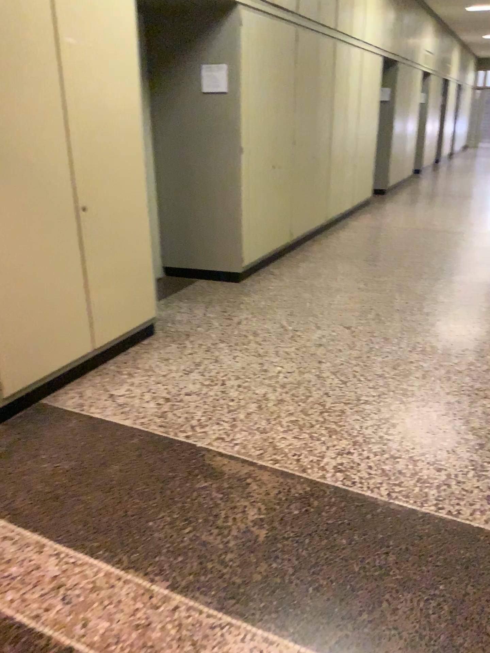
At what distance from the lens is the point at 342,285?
480 centimetres

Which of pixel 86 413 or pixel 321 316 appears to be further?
pixel 321 316

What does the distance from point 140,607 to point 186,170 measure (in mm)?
3708

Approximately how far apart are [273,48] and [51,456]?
3.72 m

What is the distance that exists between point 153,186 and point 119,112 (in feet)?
5.01

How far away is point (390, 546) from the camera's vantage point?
1.91m

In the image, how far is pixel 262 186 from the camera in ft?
15.8

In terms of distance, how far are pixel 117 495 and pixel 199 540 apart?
16.7 inches

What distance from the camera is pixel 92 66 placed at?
284 centimetres

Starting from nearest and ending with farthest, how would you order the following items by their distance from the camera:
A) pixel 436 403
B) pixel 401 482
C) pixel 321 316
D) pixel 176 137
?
pixel 401 482 < pixel 436 403 < pixel 321 316 < pixel 176 137

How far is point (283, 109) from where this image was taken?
15.9ft

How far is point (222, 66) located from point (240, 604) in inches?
156

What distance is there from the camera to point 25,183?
8.34 feet

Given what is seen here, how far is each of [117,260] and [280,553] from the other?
6.61ft

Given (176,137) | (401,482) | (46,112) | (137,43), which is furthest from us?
(176,137)

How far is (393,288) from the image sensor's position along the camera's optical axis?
15.4 feet

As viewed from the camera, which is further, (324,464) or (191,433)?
(191,433)

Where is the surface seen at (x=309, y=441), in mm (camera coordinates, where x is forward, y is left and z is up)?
(2545, -303, -570)

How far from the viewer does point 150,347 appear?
3.56 meters

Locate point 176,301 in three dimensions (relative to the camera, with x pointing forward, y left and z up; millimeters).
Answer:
(4441, 553, 150)

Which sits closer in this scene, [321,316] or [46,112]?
[46,112]

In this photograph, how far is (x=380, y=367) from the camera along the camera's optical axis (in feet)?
10.7

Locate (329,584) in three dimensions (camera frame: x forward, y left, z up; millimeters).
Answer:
(1753, -274, -852)
